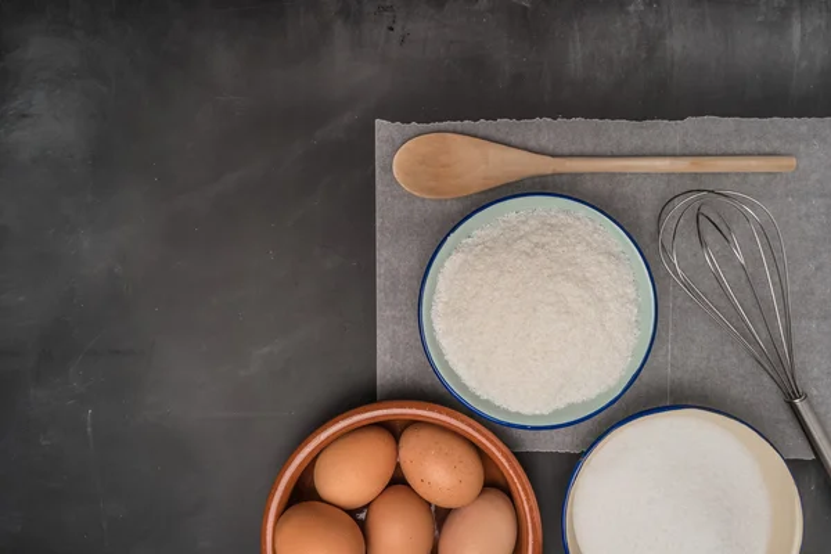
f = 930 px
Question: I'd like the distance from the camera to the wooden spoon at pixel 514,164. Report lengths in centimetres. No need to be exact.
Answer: 60

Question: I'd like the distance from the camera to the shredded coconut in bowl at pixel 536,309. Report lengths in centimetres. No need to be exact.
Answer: 56

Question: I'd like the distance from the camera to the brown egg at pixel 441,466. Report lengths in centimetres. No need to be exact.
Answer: 56

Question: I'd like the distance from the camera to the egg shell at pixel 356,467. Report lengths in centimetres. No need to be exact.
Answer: 56

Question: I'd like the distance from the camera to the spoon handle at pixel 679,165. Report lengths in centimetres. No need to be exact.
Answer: 60

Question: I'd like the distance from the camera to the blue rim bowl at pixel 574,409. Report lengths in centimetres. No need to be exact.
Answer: 58

